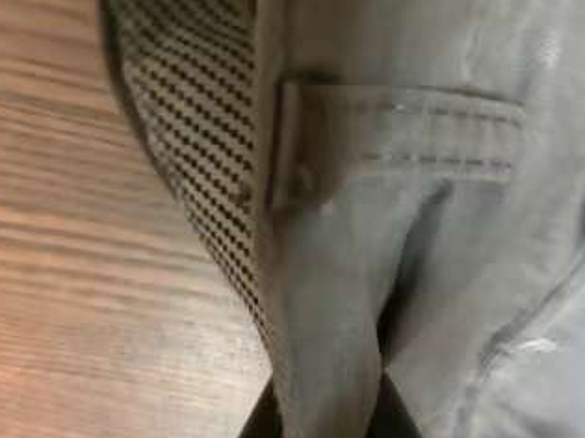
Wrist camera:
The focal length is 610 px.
I want to know how far the spot at pixel <210, 351> is from the camera. I need it in mm. A rough figure will do.
235 millimeters.
The spot at pixel <494, 412> is how far from the camera in mm? A rough figure will do.
242 millimeters.
Has the spot at pixel <550, 154> got more than 500 millimeters of space between it and the camera? True or false?
False.
Say the depth of the spot at pixel <249, 338>. I need it in mm. A rough figure will do.
232 millimeters.
Are the camera and the spot at pixel <194, 301> less than 100 millimeters apart? True or false?
False.
